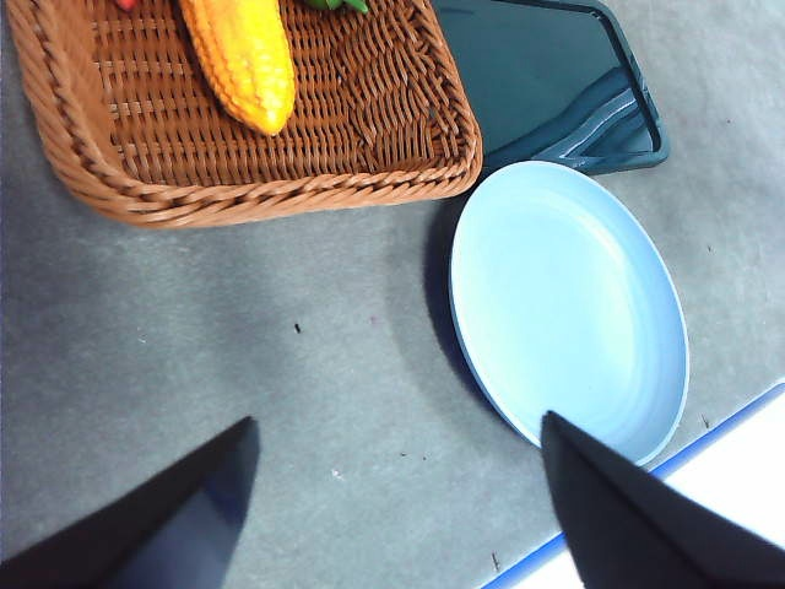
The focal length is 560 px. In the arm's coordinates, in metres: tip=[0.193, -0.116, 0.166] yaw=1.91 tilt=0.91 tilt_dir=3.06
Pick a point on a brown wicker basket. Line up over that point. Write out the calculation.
Brown wicker basket: at (383, 131)
Spot straight below the gripper: (245, 496)
Gap right in the image: about 0.047 m
Gap up in the image: about 0.193 m
Image right, in the arm's axes = (cos(yaw), sin(yaw)) = (cos(1.91), sin(1.91)) = (-0.333, 0.943)
Image up, in the arm's axes = (-sin(yaw), cos(yaw)) = (-0.943, -0.333)
Move = gap right * image right + gap up * image up = 0.047 * (-0.333, 0.943) + 0.193 * (-0.943, -0.333) = (-0.198, -0.020) m
Goal = tip + move = (0.193, -0.116) + (-0.198, -0.020) = (-0.005, -0.136) m
Distance to move = sqrt((-0.198)^2 + (-0.020)^2) = 0.199 m
Lined up before moving (within 0.02 m)? 0.199 >= 0.02, so no
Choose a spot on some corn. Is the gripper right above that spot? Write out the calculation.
Corn: at (238, 36)
Spot straight below the gripper: (245, 496)
Gap right in the image: about -0.039 m
Gap up in the image: about 0.189 m
Image right, in the arm's axes = (cos(yaw), sin(yaw)) = (cos(1.91), sin(1.91)) = (-0.333, 0.943)
Image up, in the arm's axes = (-sin(yaw), cos(yaw)) = (-0.943, -0.333)
Move = gap right * image right + gap up * image up = -0.039 * (-0.333, 0.943) + 0.189 * (-0.943, -0.333) = (-0.165, -0.100) m
Goal = tip + move = (0.193, -0.116) + (-0.165, -0.100) = (0.028, -0.216) m
Distance to move = sqrt((-0.165)^2 + (-0.100)^2) = 0.193 m
Lined up (within 0.02 m)? 0.193 >= 0.02, so no
